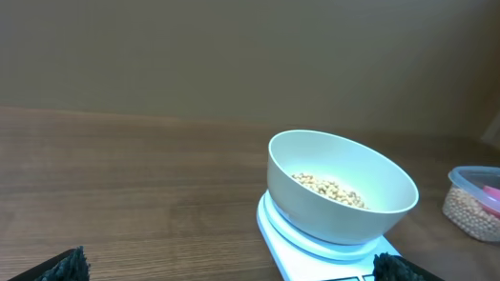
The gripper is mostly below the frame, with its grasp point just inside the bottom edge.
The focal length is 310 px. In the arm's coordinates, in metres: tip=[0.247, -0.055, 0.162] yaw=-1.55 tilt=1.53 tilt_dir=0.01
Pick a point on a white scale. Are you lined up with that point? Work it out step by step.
White scale: pixel (326, 269)
Spot straight below the gripper: below the picture
Offset right in the picture: about 0.120 m
Offset up in the picture: about 0.154 m
Picture right, in the arm's axes = (cos(yaw), sin(yaw)) = (cos(-1.55), sin(-1.55)) = (0.021, -1.000)
Picture up, in the arm's axes = (-sin(yaw), cos(yaw)) = (1.000, 0.021)
Move = offset right * picture right + offset up * picture up = 0.120 * (0.021, -1.000) + 0.154 * (1.000, 0.021) = (0.157, -0.117) m
Target = tip + move = (0.247, -0.055) + (0.157, -0.117) = (0.404, -0.172) m
Length of the move = sqrt(0.157^2 + (-0.117)^2) = 0.196 m
Lined up (within 0.02 m)? 0.196 >= 0.02, so no
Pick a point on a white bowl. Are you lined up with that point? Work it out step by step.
White bowl: pixel (313, 152)
Spot straight below the gripper: below the picture
Offset right in the picture: about 0.121 m
Offset up in the picture: about 0.305 m
Picture right, in the arm's axes = (cos(yaw), sin(yaw)) = (cos(-1.55), sin(-1.55)) = (0.021, -1.000)
Picture up, in the arm's axes = (-sin(yaw), cos(yaw)) = (1.000, 0.021)
Move = offset right * picture right + offset up * picture up = 0.121 * (0.021, -1.000) + 0.305 * (1.000, 0.021) = (0.308, -0.115) m
Target = tip + move = (0.247, -0.055) + (0.308, -0.115) = (0.555, -0.170) m
Length of the move = sqrt(0.308^2 + (-0.115)^2) = 0.329 m
Lined up (within 0.02 m)? 0.329 >= 0.02, so no
